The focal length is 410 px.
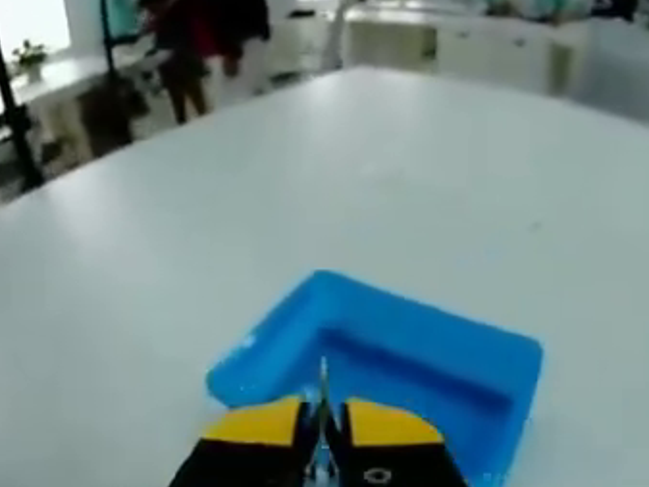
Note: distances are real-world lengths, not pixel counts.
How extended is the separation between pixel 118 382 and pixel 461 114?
2.343ft

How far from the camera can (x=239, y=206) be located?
49.6 centimetres

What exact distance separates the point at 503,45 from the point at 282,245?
93.21 inches

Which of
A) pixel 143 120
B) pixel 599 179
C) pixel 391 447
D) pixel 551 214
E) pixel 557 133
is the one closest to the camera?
pixel 391 447

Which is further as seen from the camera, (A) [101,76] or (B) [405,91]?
(A) [101,76]

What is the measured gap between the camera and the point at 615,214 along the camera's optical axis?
421 mm

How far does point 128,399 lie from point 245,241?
0.216m

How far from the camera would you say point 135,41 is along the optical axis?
143.6cm

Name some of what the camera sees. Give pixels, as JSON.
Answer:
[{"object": "tweezers", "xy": [324, 385]}]

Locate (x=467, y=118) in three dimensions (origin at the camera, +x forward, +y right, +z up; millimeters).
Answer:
(712, 271, 231)

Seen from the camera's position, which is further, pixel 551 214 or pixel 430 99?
pixel 430 99

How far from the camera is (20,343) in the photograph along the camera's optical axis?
30.7cm

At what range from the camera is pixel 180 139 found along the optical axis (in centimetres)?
70.8

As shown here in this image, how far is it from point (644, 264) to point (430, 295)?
253 mm

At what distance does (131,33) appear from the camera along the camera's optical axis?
1405 millimetres

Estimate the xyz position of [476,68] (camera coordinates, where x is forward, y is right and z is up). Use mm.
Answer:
(2300, 980, 1095)

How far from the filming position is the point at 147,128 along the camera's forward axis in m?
2.148

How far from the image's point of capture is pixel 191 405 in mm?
270
